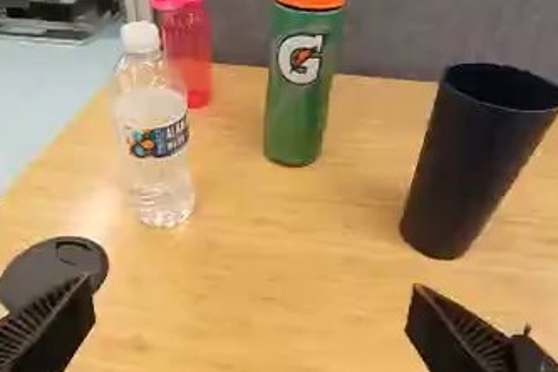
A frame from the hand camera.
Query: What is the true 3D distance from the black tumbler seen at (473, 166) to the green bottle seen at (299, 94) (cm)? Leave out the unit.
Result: 18.9
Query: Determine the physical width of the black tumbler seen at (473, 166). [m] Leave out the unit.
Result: 0.079
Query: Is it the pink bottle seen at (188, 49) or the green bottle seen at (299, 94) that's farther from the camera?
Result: pink bottle
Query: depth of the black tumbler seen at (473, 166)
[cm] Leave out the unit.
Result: 31.2
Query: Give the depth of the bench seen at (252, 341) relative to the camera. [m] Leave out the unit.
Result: 0.318
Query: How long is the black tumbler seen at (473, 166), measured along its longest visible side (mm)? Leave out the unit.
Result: 178
